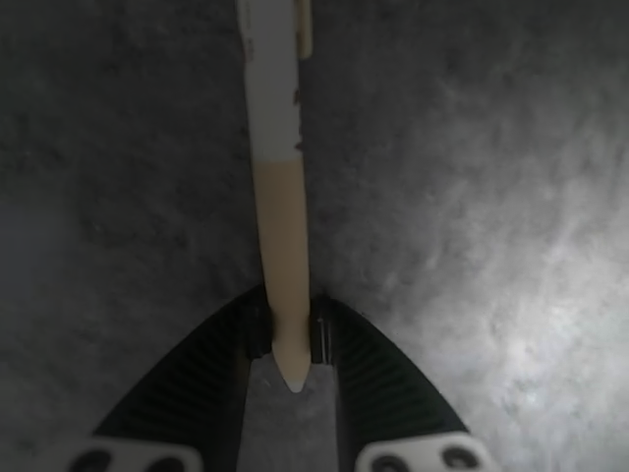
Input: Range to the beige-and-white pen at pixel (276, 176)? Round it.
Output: 10 cm
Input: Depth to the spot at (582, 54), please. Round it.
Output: 9 cm
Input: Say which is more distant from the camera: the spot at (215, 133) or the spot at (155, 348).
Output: The spot at (155, 348)
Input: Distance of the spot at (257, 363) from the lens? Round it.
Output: 13 cm
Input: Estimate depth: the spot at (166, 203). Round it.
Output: 11 cm
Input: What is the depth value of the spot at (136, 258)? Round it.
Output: 12 cm
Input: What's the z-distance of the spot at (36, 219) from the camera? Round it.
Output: 11 cm
